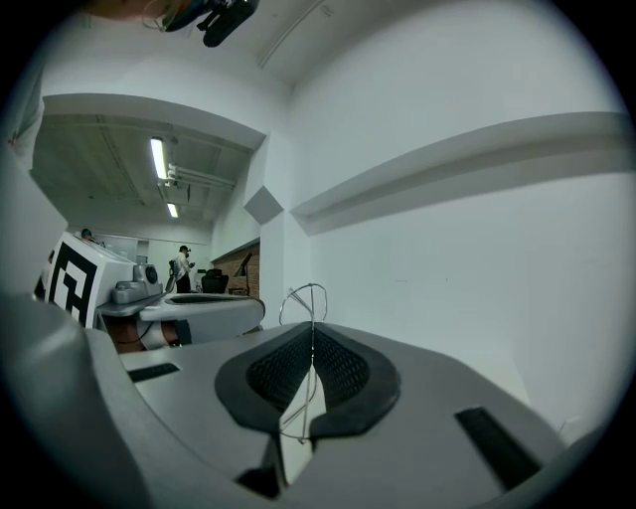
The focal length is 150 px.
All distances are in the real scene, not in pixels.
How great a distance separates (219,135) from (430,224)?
149.7cm

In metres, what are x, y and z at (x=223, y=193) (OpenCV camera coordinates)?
(-2.327, -1.397, 3.184)

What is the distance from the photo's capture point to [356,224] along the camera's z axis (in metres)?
0.734

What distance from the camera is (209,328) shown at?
94 mm

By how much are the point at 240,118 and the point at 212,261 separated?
4.878 meters

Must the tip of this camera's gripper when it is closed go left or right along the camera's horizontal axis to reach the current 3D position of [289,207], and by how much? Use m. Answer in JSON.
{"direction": "left", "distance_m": 0.172}

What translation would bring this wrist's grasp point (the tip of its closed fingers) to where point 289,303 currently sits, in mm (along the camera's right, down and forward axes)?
(-161, 257, 733)

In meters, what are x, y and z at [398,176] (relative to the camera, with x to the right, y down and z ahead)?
(0.341, -0.314, 0.556)

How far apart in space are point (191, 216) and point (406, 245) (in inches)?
236.07

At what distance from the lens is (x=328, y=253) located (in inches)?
33.75

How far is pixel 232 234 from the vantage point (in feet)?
7.267

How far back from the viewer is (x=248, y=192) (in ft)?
3.378

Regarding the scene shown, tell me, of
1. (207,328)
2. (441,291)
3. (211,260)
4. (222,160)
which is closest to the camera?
(207,328)

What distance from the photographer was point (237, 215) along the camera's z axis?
2083mm

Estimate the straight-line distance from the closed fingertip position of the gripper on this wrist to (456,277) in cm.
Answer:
57.2

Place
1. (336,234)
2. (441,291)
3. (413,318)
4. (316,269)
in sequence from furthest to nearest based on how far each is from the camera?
(316,269) > (336,234) > (413,318) > (441,291)

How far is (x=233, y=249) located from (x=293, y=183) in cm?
164.9

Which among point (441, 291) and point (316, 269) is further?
point (316, 269)

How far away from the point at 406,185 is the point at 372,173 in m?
0.163

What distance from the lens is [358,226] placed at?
28.58 inches

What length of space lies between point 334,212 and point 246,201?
665 millimetres

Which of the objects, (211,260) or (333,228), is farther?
(211,260)

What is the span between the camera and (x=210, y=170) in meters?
2.483

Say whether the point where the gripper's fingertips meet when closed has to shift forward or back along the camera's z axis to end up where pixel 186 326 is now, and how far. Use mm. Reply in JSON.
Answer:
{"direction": "back", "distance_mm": 24}

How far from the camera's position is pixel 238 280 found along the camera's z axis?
209.1 cm

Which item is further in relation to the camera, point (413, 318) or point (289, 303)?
point (289, 303)

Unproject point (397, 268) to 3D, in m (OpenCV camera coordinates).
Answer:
(0.322, 0.075, 0.574)
